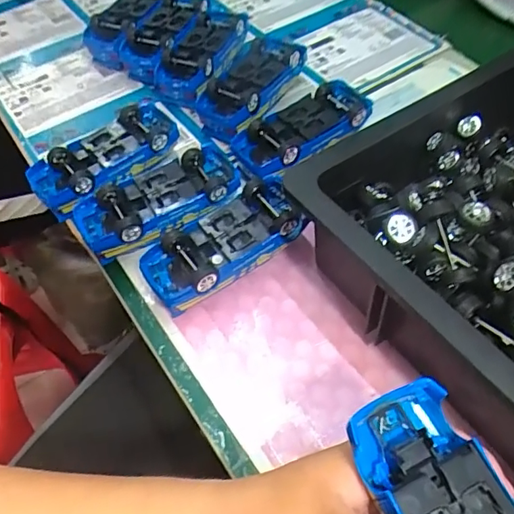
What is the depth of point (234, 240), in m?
0.378
